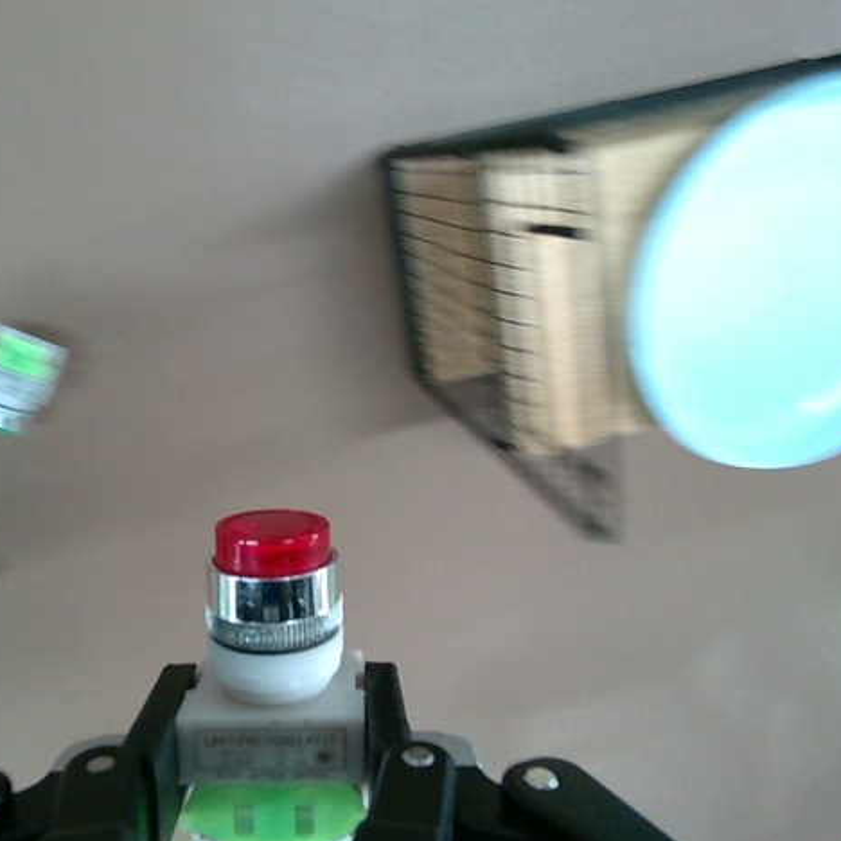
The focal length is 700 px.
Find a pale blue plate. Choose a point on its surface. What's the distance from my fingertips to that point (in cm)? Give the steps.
Where the fingertips would meet: pixel (280, 702), depth ≈ 16.4 cm
Pale blue plate: pixel (762, 268), depth ≈ 33.7 cm
Forward = object depth - fingertip depth = 33.7 - 16.4 = 17.3 cm
Right of the fingertips ≈ 22.4 cm
Down from the fingertips ≈ -14.5 cm
Total distance = √(forward² + right² + down²) = √(17.3² + 22.4² + (-14.5)²) = 31.8 cm
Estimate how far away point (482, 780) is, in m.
0.117
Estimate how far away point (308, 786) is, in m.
0.135
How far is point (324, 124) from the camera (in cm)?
43.1
